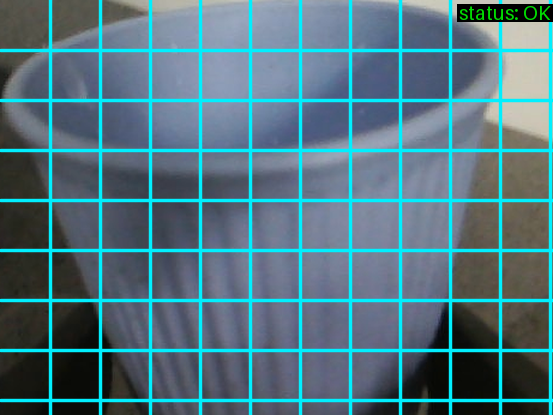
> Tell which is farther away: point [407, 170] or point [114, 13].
point [114, 13]
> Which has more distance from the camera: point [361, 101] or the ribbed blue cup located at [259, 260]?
point [361, 101]
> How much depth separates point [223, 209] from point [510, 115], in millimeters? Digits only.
392
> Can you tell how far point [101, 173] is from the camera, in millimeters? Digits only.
64
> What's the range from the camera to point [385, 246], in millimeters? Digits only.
72
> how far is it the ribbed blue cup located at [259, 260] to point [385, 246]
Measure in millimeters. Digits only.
16
